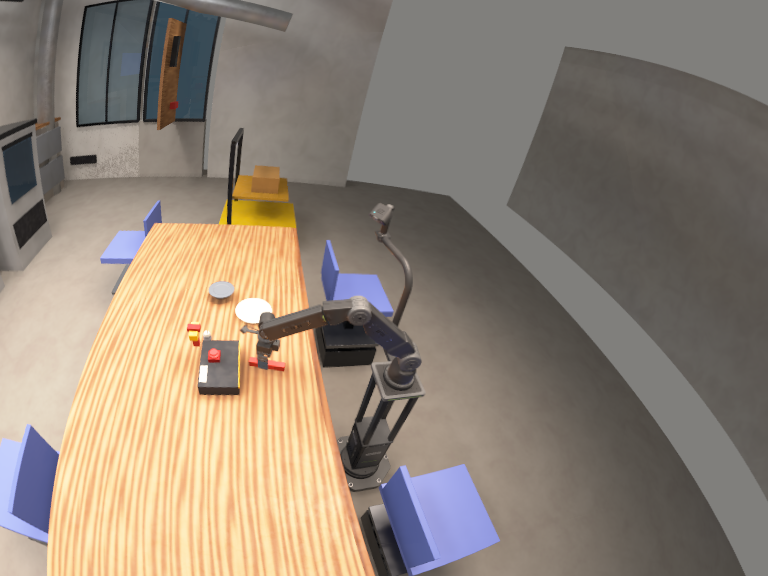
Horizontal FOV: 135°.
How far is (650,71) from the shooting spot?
3629mm

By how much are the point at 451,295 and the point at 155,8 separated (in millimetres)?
6069

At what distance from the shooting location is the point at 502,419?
236.6 centimetres

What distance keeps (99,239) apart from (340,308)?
373.8 centimetres

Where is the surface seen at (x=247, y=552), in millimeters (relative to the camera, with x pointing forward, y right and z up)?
(667, -396, -767)

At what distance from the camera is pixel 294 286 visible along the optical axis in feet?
5.665

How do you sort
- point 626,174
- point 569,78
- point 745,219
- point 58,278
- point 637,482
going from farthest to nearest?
point 569,78 → point 626,174 → point 745,219 → point 58,278 → point 637,482

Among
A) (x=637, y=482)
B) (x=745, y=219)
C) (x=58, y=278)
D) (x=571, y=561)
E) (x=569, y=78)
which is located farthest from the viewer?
(x=569, y=78)

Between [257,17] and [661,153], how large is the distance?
21.467 feet

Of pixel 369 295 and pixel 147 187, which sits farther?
pixel 147 187

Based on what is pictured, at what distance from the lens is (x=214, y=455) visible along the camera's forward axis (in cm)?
88.8

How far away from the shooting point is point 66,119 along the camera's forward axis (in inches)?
121.81

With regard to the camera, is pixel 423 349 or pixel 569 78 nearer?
pixel 423 349

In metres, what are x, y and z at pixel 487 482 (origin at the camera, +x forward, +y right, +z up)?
(1.877, 0.707, -1.328)

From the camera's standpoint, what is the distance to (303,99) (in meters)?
4.541

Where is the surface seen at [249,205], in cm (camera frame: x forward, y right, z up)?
(378.5, -169.5, 104.0)

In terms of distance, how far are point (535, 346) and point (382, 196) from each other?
382.6cm

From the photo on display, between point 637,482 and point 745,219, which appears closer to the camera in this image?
point 637,482

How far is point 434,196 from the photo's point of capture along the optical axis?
6.657 metres

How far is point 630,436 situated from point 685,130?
194.50 inches

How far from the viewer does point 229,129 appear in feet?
14.614

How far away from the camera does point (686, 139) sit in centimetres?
333.7

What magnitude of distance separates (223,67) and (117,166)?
2.509 metres
